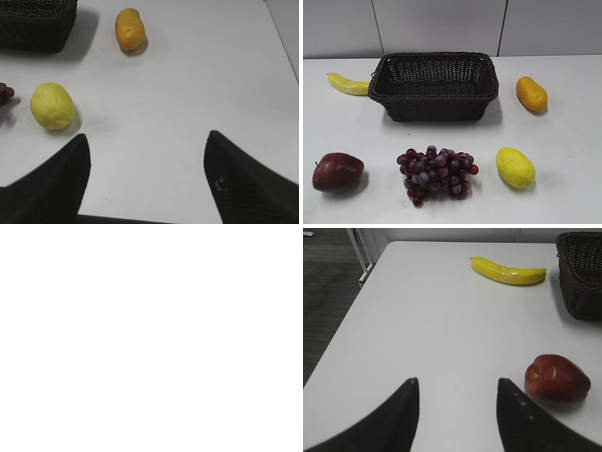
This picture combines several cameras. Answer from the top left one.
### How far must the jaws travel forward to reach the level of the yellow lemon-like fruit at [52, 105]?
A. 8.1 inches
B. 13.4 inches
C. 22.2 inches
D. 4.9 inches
A

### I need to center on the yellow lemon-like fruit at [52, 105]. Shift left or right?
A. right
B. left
B

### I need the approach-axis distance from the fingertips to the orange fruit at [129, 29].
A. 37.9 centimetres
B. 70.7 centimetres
A

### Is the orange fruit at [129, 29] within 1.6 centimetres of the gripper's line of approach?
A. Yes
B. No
B

